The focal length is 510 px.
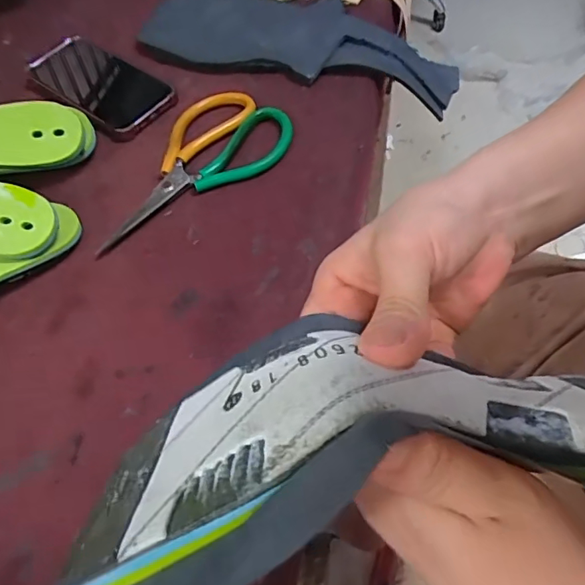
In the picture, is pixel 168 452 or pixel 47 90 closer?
pixel 168 452

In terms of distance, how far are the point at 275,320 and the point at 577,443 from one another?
222 millimetres

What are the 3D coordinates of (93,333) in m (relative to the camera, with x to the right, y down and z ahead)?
(-0.141, 0.029, 0.359)

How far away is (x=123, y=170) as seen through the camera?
1.462 ft

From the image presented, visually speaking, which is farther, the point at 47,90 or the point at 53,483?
the point at 47,90

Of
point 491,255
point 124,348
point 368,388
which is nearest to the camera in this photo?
point 368,388

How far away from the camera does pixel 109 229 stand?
1.356 ft

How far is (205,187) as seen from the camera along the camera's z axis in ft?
1.370

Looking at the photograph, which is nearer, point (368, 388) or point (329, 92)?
point (368, 388)

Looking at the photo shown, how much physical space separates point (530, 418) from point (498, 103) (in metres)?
1.435

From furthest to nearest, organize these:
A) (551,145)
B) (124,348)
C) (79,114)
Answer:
(79,114)
(124,348)
(551,145)

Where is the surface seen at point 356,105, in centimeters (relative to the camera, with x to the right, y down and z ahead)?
(6.0, -17.4, 46.7)

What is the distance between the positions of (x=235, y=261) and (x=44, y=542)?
21.4 cm

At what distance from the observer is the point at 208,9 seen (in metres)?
0.527

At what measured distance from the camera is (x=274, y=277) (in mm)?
374

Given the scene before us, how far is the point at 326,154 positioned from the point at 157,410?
0.253 m

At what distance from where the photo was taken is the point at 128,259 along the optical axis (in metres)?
0.392

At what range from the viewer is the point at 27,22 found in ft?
1.739

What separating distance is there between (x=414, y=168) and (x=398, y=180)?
7.2 centimetres

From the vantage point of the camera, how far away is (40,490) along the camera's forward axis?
12.19 inches

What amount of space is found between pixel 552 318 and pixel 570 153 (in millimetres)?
184

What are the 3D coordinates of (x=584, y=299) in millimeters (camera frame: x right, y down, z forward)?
(227, 5, 393)

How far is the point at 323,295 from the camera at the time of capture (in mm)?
228
